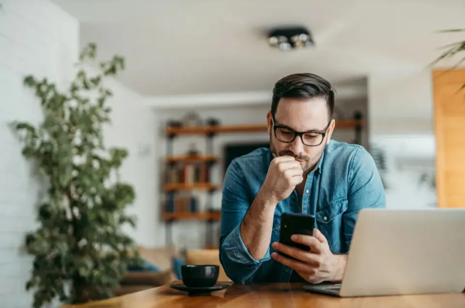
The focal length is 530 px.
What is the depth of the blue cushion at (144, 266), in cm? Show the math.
Opposite edges: (127, 268), (160, 269)
Actual span: about 27.7 cm
Apparent span = sqrt((160 - 127)^2 + (269 - 268)^2) = 33 px
Depth = focal length * actual span / apparent span = 530 * 27.7 / 33 = 444.9 cm
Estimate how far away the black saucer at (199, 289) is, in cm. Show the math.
Opposite edges: (169, 286), (227, 287)
Actual span: about 14.4 cm
Apparent span = sqrt((227 - 169)^2 + (287 - 286)^2) = 58 px
Depth = focal length * actual span / apparent span = 530 * 14.4 / 58 = 131.6 cm
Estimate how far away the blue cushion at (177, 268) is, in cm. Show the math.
Opposite edges: (178, 256), (178, 280)
Actual span: about 27.4 cm
Apparent span = 280 - 256 = 24 px
Depth = focal length * actual span / apparent span = 530 * 27.4 / 24 = 605.1 cm
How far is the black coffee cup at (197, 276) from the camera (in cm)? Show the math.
Opposite edges: (181, 275), (218, 275)
Actual span: about 9.5 cm
Apparent span = 218 - 181 = 37 px
Depth = focal length * actual span / apparent span = 530 * 9.5 / 37 = 136.1 cm
